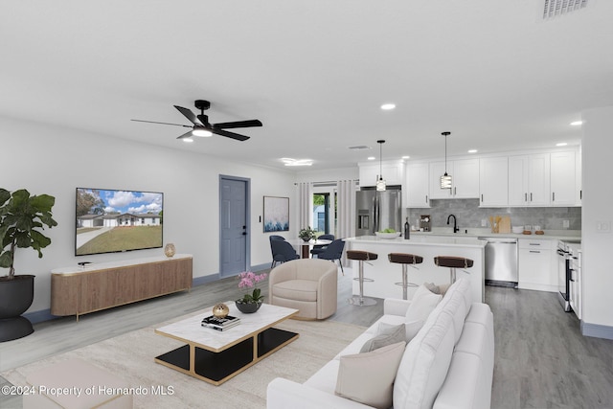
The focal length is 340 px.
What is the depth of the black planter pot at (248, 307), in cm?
349.4
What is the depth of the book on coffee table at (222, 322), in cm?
317.2
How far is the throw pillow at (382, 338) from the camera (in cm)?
194.1
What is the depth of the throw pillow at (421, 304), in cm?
265.8
